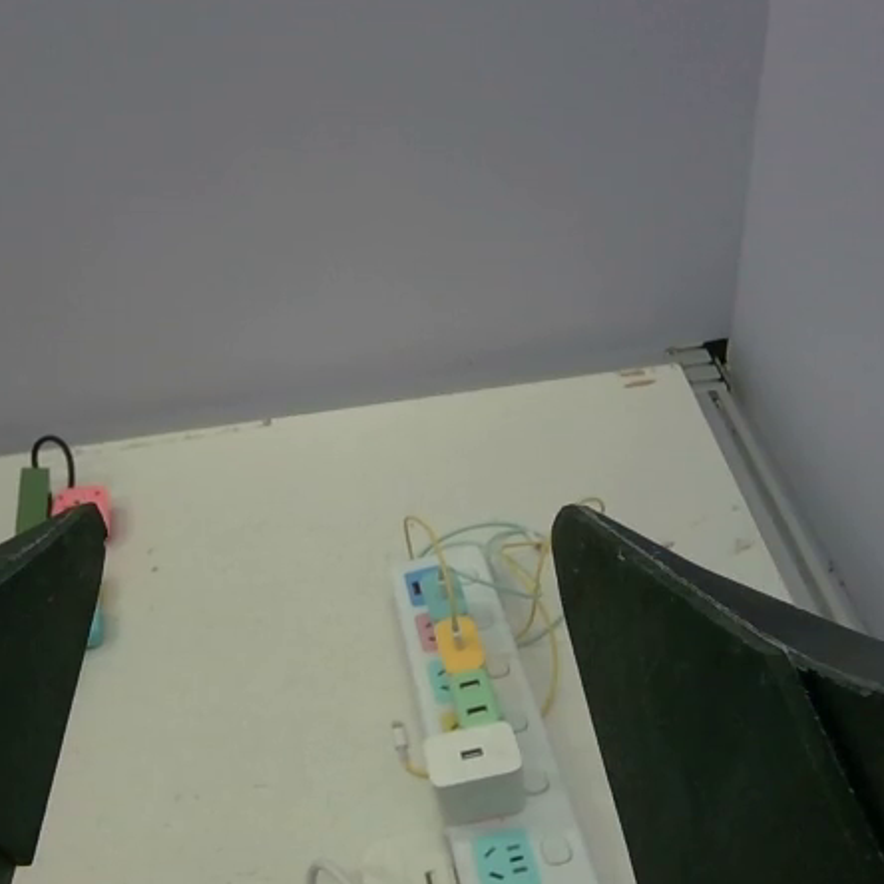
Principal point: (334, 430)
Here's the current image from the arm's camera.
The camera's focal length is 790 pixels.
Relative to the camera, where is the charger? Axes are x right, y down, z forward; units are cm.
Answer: [8.1, 19.4, 45.3]
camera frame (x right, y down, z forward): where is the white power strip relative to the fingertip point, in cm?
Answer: [12.0, 23.3, 31.5]
